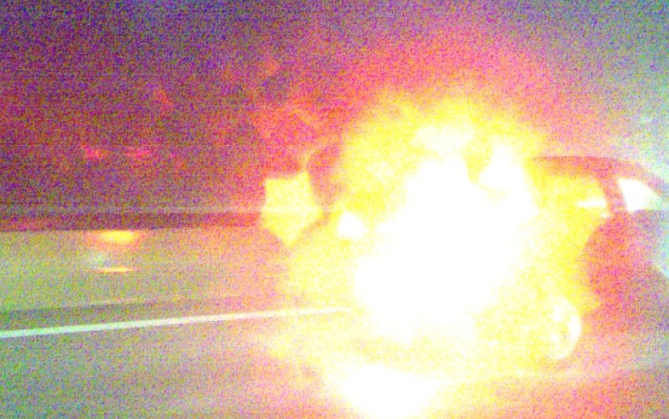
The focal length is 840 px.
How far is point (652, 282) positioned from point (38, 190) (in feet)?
85.7

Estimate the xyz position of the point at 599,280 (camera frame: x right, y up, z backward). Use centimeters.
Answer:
(206, -53, -706)

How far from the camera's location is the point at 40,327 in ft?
24.7

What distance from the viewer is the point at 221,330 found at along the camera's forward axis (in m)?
5.17

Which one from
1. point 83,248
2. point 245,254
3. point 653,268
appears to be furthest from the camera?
point 83,248

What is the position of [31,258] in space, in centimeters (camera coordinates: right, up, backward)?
(-324, -52, -864)

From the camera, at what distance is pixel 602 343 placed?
7410 mm

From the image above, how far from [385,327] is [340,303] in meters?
0.43

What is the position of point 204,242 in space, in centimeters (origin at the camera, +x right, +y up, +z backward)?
(-84, -21, -535)

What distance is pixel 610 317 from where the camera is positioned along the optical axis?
24.2 feet

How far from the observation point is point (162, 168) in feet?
19.7

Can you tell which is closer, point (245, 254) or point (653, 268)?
point (245, 254)

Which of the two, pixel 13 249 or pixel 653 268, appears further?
pixel 13 249

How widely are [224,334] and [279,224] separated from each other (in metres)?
0.74

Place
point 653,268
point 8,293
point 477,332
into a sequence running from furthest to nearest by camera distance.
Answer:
point 8,293
point 653,268
point 477,332

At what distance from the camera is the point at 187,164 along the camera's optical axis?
18.2ft

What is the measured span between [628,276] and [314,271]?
3340 millimetres

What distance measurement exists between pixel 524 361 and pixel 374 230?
1797mm

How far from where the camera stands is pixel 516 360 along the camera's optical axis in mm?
6711

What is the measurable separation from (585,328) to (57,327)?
185 inches

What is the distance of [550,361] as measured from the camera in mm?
6937

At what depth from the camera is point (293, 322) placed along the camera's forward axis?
17.5 ft
